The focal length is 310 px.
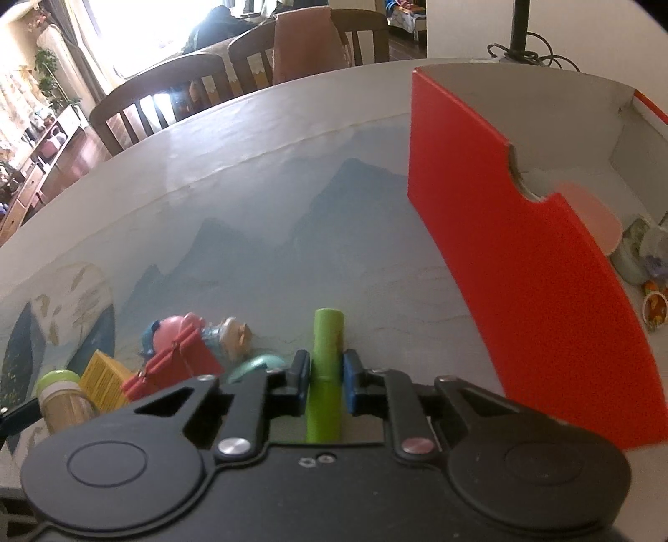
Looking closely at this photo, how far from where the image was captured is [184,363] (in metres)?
0.139

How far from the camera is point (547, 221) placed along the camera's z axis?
3.45 inches

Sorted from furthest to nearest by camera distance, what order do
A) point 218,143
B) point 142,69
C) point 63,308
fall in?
point 142,69, point 218,143, point 63,308

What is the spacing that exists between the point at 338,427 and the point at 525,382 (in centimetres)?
9.3

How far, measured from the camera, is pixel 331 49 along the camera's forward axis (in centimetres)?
68.0

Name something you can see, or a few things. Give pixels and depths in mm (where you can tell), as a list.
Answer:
- green tube (326, 367): 130 mm
- jar (62, 400)
- red box (521, 249): 109 mm

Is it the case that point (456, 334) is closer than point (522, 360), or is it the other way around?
point (522, 360)

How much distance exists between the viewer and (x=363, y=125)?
0.294m

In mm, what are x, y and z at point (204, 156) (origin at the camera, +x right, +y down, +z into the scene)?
(-138, -144, 310)

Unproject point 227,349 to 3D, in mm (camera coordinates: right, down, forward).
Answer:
(-56, 36, 165)

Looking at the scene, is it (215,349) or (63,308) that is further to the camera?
(63,308)

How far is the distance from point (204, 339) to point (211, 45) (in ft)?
5.879

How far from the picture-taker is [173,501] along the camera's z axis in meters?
0.038

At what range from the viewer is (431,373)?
0.537 feet

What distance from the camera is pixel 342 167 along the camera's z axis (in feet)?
0.857

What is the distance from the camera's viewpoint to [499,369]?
151 millimetres

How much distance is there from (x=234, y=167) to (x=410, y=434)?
29.4cm

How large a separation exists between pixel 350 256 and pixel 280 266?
0.049 meters
